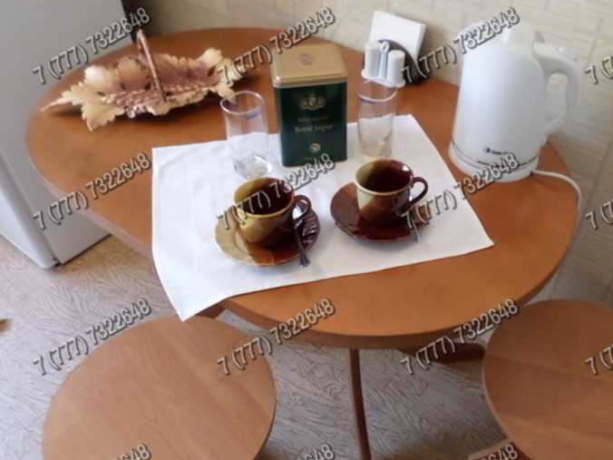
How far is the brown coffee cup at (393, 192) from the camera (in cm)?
75.6
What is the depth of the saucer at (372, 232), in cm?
77.5
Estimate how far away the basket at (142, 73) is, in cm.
95.7
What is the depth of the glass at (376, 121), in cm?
87.4
